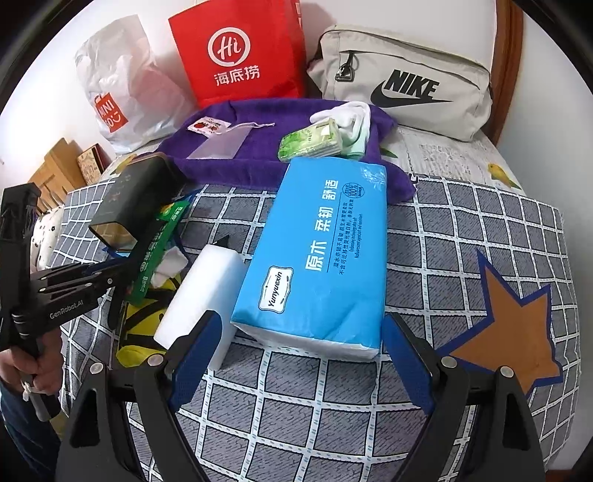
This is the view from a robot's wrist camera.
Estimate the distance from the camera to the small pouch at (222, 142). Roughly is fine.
12 in.
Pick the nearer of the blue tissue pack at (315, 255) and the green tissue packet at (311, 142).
The blue tissue pack.
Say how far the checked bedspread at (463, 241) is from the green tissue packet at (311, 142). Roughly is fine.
8 in.
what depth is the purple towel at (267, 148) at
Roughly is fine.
12 in.
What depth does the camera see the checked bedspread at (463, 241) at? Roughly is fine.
8 in.
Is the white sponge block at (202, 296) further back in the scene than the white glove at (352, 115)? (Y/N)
N.
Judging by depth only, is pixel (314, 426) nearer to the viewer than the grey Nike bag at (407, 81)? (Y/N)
Y.
